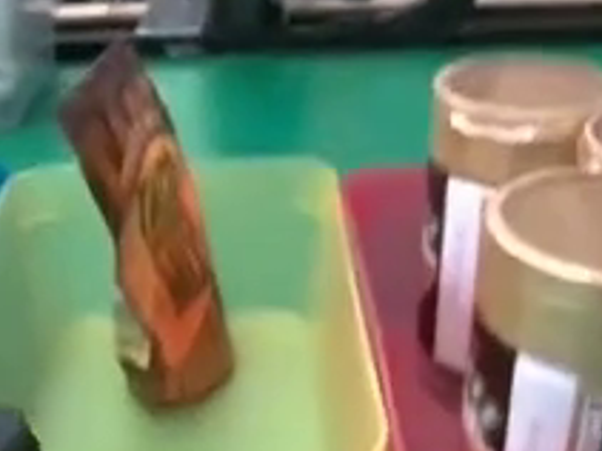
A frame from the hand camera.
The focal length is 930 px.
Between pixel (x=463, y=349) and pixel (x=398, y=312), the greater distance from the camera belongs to pixel (x=398, y=312).
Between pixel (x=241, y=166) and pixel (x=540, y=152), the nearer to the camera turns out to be pixel (x=540, y=152).
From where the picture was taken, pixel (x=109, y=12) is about 0.750m away.
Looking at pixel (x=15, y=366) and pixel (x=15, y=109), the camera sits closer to pixel (x=15, y=366).
